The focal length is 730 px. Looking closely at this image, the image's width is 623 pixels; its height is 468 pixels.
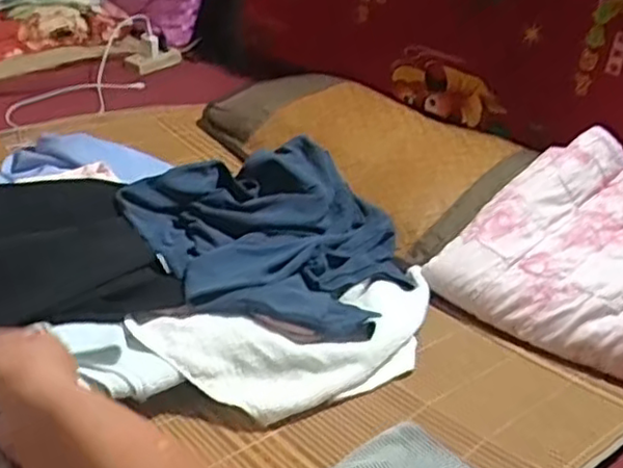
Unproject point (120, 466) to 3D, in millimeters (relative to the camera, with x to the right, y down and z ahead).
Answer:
(-99, 120, 376)

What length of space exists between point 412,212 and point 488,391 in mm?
348

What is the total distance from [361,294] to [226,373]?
216 mm

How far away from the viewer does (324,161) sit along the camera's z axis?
1073 millimetres

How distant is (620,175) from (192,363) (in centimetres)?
65.8

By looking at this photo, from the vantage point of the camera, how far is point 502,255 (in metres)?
0.877

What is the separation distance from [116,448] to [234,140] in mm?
910

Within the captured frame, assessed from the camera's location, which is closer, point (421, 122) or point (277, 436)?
point (277, 436)

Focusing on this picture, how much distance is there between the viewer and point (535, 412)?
0.704 metres

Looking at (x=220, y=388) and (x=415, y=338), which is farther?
(x=415, y=338)

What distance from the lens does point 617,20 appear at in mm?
1013

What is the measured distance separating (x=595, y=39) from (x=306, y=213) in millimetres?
500

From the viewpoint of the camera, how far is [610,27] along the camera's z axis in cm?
102.8

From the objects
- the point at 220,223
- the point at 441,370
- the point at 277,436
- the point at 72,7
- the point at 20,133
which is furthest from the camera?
the point at 72,7

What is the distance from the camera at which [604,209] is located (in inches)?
36.62

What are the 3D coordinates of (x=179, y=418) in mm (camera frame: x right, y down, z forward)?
(-124, 172, 678)

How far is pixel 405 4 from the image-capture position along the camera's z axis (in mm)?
1267

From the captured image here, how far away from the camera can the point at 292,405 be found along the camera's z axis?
69.1cm

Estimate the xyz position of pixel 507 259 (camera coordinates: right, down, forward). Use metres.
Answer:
(0.235, 0.031, 0.871)

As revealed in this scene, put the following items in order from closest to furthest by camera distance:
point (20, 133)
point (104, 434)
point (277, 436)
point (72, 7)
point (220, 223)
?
point (104, 434), point (277, 436), point (220, 223), point (20, 133), point (72, 7)

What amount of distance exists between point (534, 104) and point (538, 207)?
22.4cm

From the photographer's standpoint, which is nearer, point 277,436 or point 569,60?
point 277,436

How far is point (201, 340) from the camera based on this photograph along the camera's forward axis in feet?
2.329
